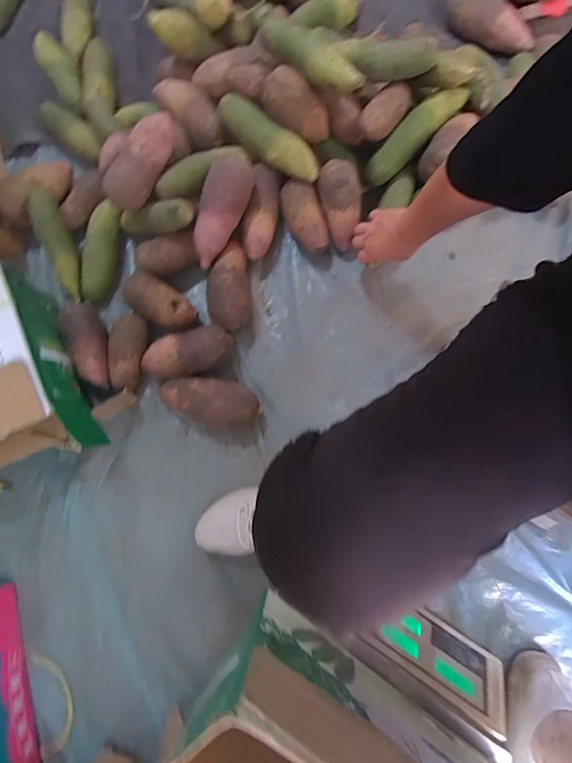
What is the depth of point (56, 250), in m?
0.651
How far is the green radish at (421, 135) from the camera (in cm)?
66.6
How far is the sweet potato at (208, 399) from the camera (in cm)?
63.3
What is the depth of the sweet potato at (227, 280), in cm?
67.6
